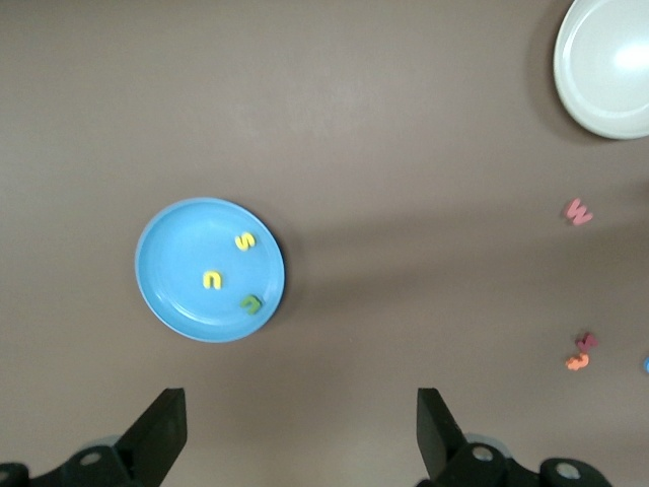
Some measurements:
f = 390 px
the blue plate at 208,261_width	198mm
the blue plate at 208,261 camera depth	538mm
